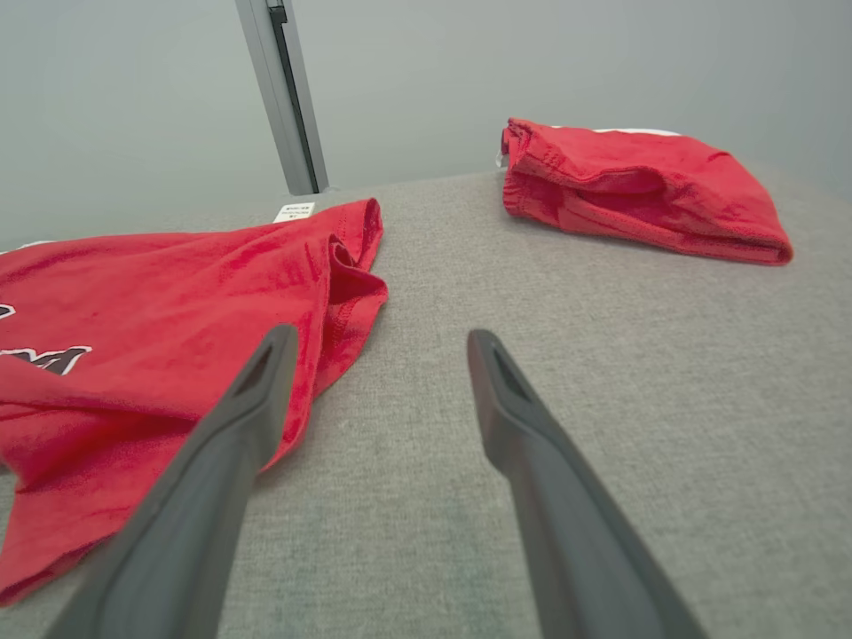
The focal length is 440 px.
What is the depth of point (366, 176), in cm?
65.9
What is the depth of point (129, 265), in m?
0.262
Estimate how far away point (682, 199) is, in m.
0.219
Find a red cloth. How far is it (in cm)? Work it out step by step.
Position in the image: (647, 187)
Opposite edges: (507, 169), (774, 208)
Size in the image = sqrt((774 - 507)**2 + (208 - 169)**2) = 270 px
True size ~ 14.0 cm
Depth = focal length * true size / size in the image = 440 * 14.0 / 270 = 22.8 cm
